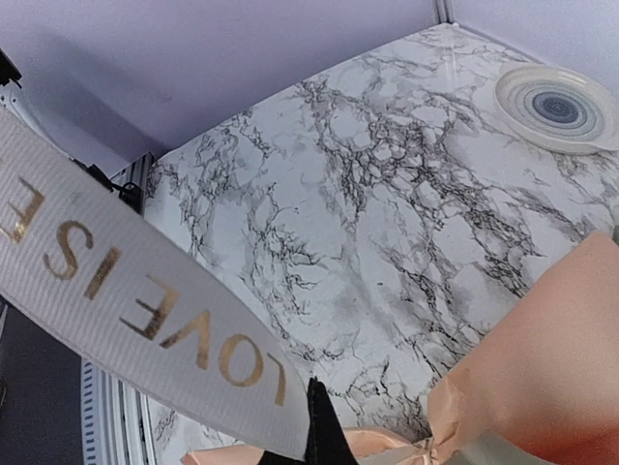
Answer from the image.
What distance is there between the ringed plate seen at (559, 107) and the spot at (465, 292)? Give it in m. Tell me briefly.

Estimated: 0.299 m.

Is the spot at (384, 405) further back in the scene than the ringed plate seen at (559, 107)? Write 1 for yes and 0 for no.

0

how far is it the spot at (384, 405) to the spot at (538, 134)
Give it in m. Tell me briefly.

About 0.325 m apart.

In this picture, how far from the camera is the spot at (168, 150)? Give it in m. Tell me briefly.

It's 0.675 m away.

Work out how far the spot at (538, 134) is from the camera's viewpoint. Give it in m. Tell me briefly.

Somewhere near 0.301 m.

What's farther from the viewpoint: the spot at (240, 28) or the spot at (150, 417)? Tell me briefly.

The spot at (240, 28) is the more distant one.

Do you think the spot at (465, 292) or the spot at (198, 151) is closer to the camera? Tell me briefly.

The spot at (465, 292) is the nearer one.

